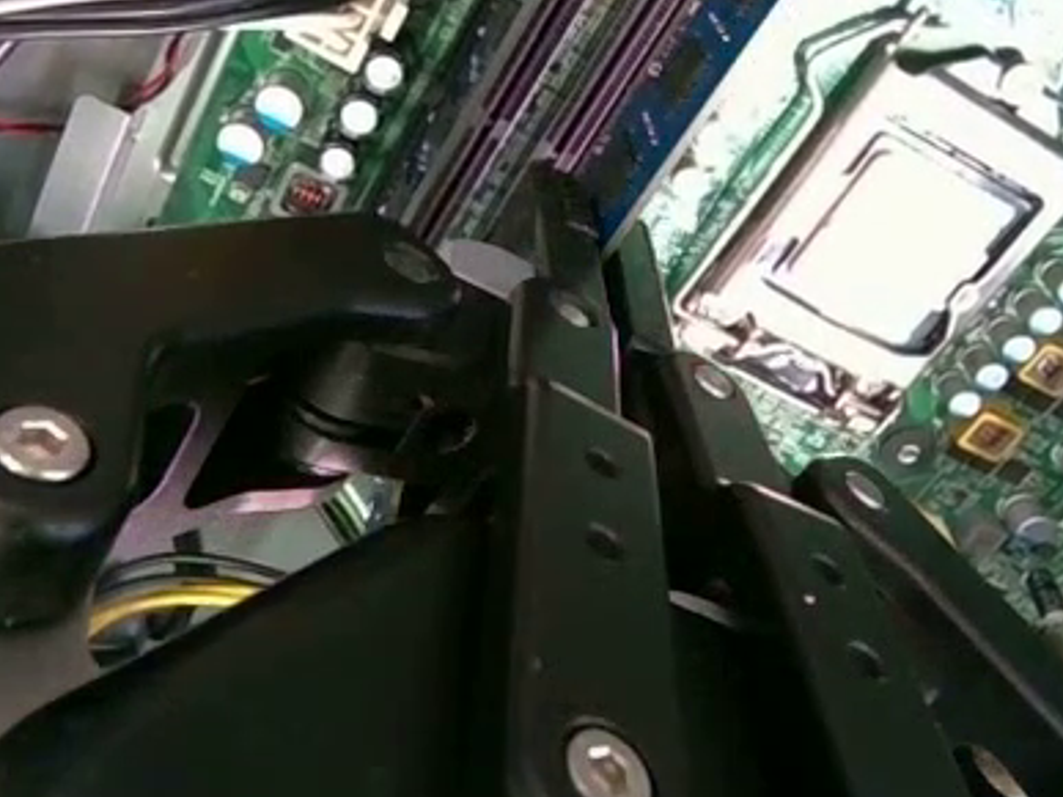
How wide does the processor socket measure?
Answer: 6.5 cm
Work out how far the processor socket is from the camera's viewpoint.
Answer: 19.3 cm
